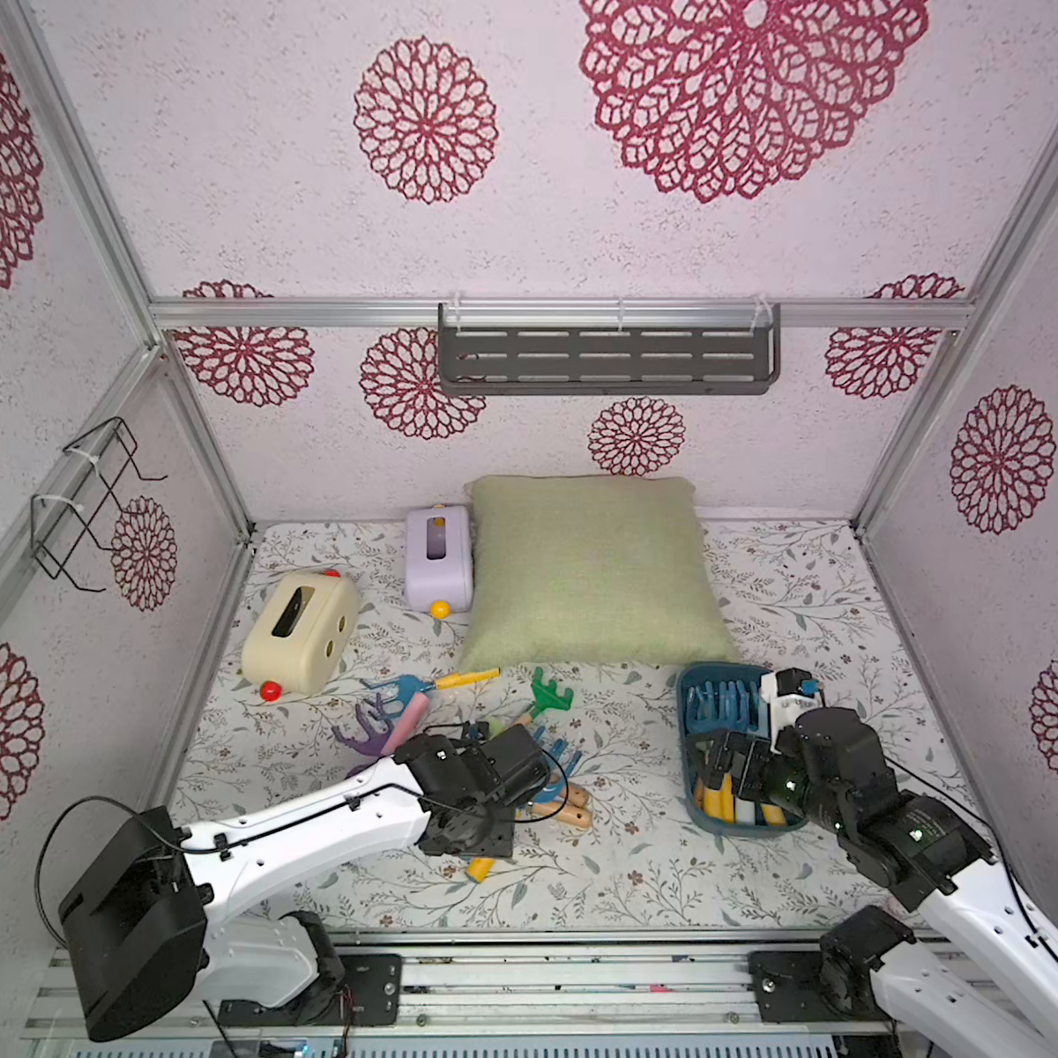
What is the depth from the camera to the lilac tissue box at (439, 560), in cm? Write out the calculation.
Opposite edges: (406, 560), (472, 560)
Actual size ~ 10.8 cm
Size in pixels = 472 - 406 = 66 px
Focal length ~ 660 px
Distance = focal length * actual size / size in pixels = 660 * 10.8 / 66 = 108.0 cm
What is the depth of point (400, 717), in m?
0.95
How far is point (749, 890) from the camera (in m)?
0.83
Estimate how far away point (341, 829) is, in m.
0.49
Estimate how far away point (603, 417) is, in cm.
112.3
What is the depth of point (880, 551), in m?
1.26
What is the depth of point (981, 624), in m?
0.99
